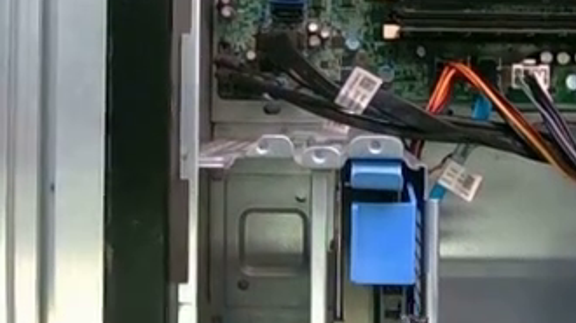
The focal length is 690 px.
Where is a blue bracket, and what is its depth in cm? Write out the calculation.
Pixel: (386, 213)
Edge pixels: (384, 161), (384, 283)
Size in the image = 283 - 161 = 122 px
Actual size ≈ 3.9 cm
Distance from the camera = focal length · actual size / size in the image = 690 · 3.9 / 122 = 22.1 cm
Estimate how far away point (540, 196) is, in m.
0.380
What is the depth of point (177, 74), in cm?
20.9
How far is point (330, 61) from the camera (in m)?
0.360
